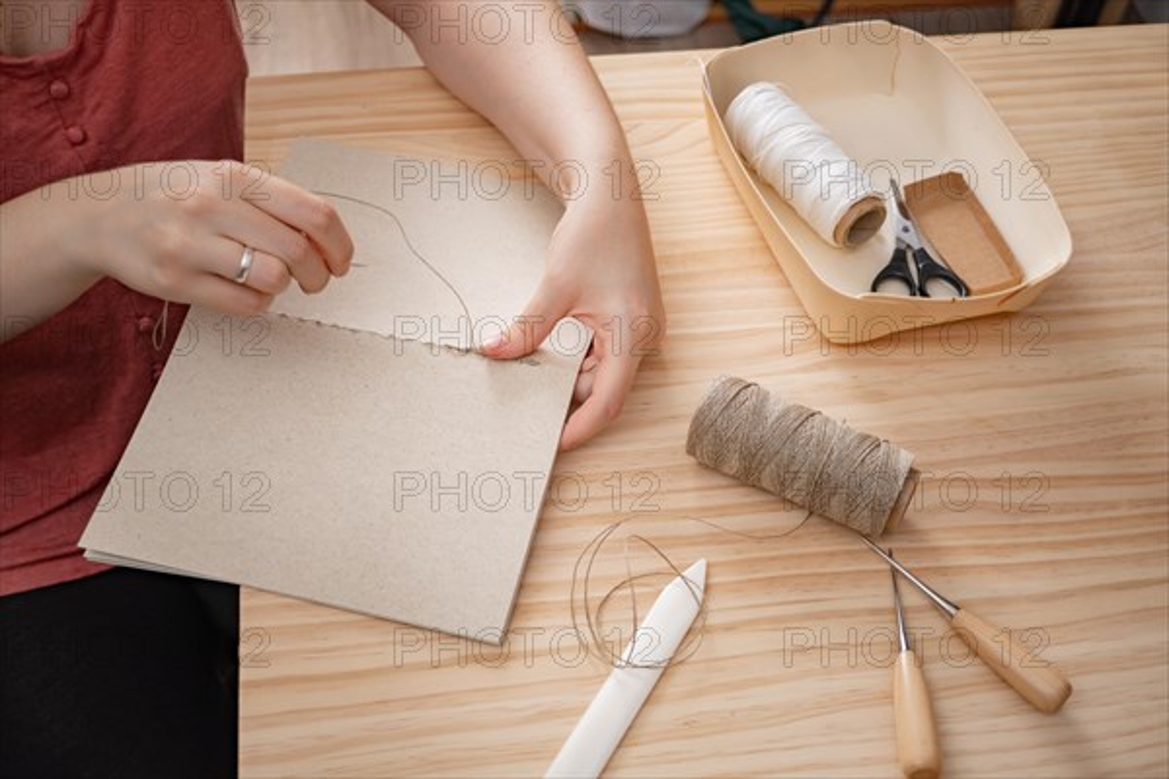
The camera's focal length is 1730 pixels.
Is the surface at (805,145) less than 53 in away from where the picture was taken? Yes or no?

Yes

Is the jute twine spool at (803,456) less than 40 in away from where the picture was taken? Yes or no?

Yes

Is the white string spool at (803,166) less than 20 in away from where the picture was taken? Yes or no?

No

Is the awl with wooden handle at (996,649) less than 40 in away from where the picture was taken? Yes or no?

Yes

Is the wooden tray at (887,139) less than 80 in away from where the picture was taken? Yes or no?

Yes

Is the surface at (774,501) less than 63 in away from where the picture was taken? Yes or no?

Yes

